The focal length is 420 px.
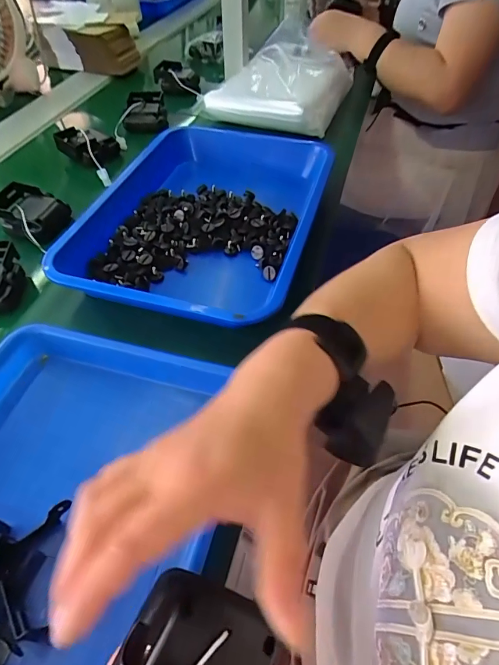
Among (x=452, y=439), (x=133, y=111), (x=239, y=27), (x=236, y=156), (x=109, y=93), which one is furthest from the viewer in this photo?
(x=109, y=93)

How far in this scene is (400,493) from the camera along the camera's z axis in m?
0.274

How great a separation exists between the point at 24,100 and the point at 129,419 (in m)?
0.792

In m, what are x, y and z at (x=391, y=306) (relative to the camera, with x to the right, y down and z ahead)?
(0.112, -0.021, 0.330)

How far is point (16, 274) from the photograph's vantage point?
0.475 metres

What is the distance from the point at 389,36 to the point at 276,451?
866 mm

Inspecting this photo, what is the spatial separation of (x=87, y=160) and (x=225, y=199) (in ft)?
0.827

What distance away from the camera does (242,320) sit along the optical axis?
1.275 ft

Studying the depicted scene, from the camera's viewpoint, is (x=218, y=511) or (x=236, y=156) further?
(x=236, y=156)

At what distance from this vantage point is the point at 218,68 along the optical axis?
0.982 m

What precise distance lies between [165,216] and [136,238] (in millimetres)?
52

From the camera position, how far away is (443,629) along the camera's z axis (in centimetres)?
21.3

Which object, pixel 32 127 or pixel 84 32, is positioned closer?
pixel 84 32

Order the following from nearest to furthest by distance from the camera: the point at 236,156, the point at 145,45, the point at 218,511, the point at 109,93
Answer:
the point at 218,511
the point at 236,156
the point at 109,93
the point at 145,45

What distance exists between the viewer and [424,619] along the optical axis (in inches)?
8.46

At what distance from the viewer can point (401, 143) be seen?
97.5cm

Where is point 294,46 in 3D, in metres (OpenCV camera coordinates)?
(0.088, -0.557, 0.810)

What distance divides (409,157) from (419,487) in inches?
35.83

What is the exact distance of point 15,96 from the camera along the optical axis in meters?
0.839

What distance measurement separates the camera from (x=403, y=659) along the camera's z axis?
0.221 metres

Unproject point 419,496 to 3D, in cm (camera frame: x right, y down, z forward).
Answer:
(10.3, 10.0, 25.4)

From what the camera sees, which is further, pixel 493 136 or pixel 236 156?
pixel 493 136

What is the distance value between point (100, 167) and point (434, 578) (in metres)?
0.628
